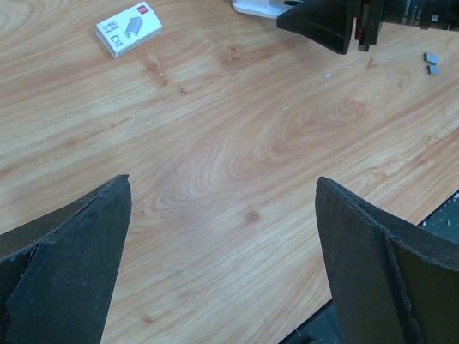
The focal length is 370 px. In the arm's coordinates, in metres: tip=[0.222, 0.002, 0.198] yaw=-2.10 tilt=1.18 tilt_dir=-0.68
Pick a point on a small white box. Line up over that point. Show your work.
Small white box: at (127, 30)
Where the gripper would land: (144, 215)
Gap right in the picture ≈ -0.031 m
Gap up in the picture ≈ 0.164 m
Picture right, in the arm's axes = (cos(yaw), sin(yaw)) = (cos(-2.10), sin(-2.10)) = (-0.505, -0.863)
Picture up, in the arm's axes = (-sin(yaw), cos(yaw)) = (0.863, -0.505)
Move = gap right × picture right + gap up × picture up = -0.031 × (-0.505, -0.863) + 0.164 × (0.863, -0.505) = (0.157, -0.056) m
Target = tip + move = (0.222, 0.002) + (0.157, -0.056) = (0.379, -0.054) m
Length of the move = √(0.157² + (-0.056)²) = 0.167 m
Lined up to begin with (within 0.02 m)? 0.167 ≥ 0.02, so no
